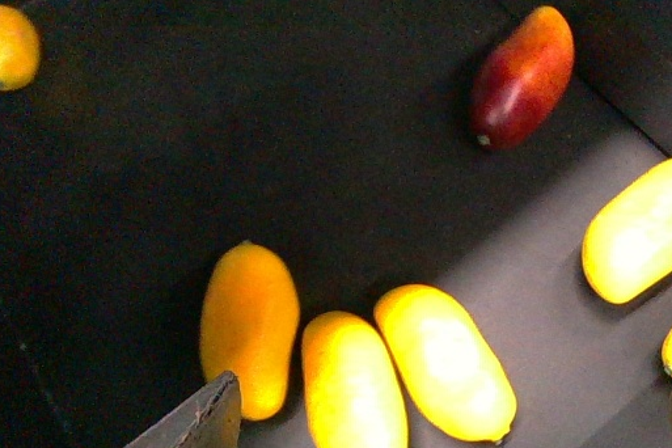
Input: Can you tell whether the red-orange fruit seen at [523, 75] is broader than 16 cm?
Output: no
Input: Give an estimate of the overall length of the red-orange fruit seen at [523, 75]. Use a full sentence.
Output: In the real world, the longest dimension of the red-orange fruit seen at [523, 75] is about 10 cm.
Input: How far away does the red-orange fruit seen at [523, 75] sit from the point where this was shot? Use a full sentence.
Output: The red-orange fruit seen at [523, 75] is at a depth of 37 cm.
